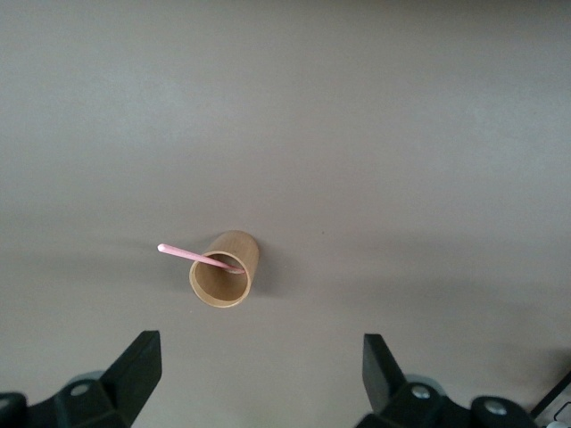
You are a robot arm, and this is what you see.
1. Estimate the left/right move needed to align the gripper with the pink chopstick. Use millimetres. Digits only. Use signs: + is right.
-119
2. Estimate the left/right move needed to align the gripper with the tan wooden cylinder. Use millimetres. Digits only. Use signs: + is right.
-86
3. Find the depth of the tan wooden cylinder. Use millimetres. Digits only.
516
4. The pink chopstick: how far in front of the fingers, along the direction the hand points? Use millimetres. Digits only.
210
